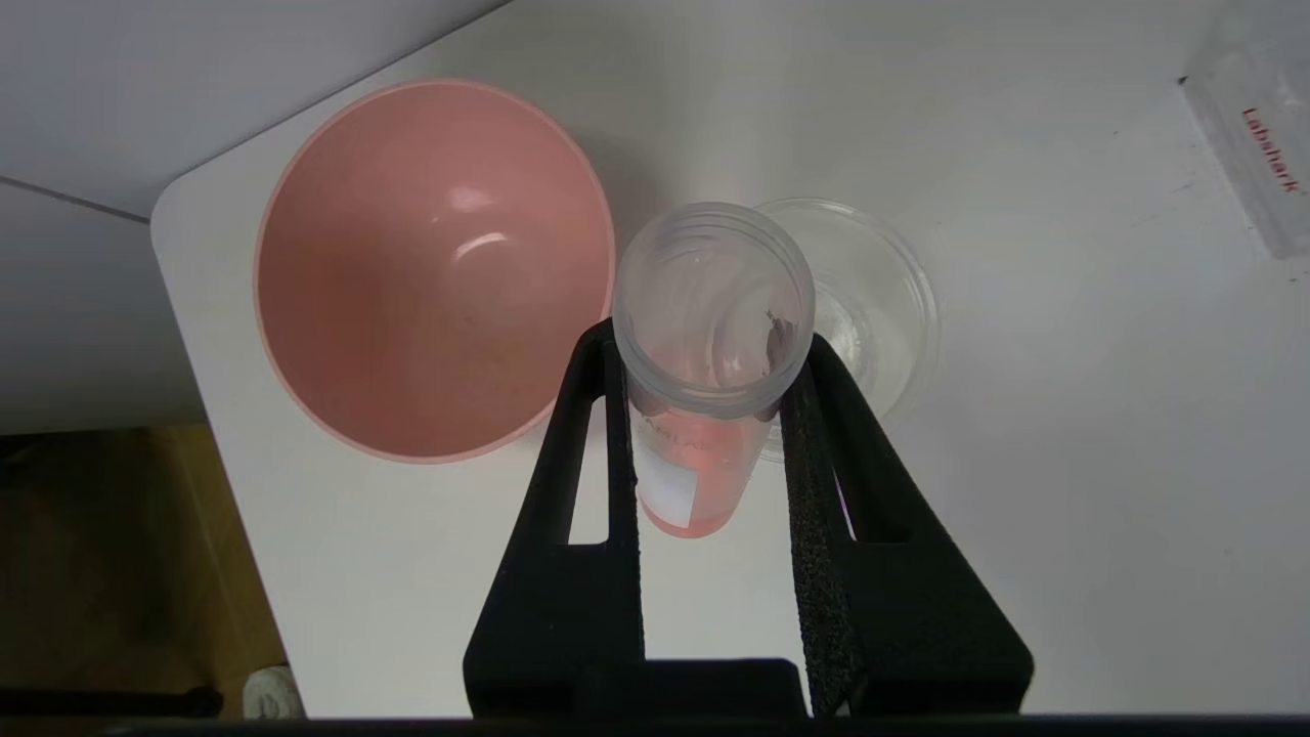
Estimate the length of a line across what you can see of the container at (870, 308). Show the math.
Physical span ≈ 10.1 cm
Edges: (820, 198), (916, 397)
Apparent span = √((916 − 820)² + (397 − 198)²) = 221 px
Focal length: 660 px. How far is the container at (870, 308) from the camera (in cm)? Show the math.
Distance = focal length × physical span ÷ apparent span = 660 × 10.1 ÷ 221 = 30.2 cm
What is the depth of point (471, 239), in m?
0.32
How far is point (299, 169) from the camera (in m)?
0.27
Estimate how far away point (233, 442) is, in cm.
35.4
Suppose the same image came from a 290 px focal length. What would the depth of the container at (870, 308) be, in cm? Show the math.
Distance = focal length × physical span ÷ apparent span = 290 × 10.1 ÷ 221 = 13.3 cm
